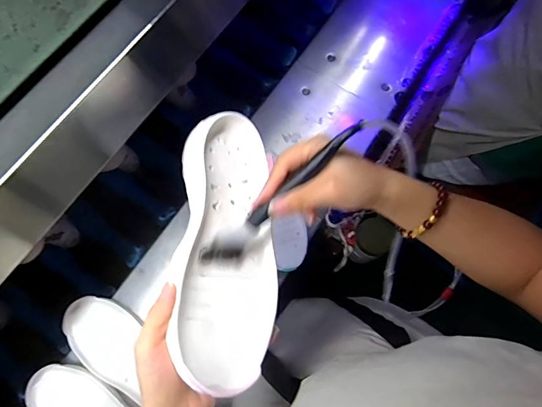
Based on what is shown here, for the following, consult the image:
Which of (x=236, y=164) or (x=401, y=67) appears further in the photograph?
(x=401, y=67)

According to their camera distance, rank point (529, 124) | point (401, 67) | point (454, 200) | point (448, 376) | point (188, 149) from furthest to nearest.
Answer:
point (401, 67)
point (529, 124)
point (188, 149)
point (454, 200)
point (448, 376)

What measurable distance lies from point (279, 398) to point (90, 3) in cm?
45.0

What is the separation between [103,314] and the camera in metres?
0.587

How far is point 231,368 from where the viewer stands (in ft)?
0.987

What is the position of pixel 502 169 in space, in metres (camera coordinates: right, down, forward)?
(0.498, -0.074, 0.835)

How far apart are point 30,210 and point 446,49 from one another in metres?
1.039

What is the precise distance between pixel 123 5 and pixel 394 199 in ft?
0.976

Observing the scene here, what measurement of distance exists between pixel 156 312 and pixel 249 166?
181 millimetres

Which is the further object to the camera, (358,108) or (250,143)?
(358,108)

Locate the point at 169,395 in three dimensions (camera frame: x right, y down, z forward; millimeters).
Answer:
(-76, 142, 276)

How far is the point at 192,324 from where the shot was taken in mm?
304

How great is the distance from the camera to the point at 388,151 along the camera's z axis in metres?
0.880

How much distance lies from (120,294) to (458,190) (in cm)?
80.7

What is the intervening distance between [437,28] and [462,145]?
264mm

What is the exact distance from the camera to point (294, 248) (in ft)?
2.143

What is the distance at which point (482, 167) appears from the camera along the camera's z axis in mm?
858

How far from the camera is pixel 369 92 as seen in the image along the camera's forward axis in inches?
31.92

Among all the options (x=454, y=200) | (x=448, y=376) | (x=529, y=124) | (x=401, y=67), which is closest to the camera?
(x=448, y=376)

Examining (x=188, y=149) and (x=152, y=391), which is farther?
(x=188, y=149)

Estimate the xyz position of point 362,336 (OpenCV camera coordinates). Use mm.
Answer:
(111, 163, 466)

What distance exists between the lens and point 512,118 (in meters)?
0.749

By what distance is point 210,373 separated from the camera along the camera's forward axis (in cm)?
29.4
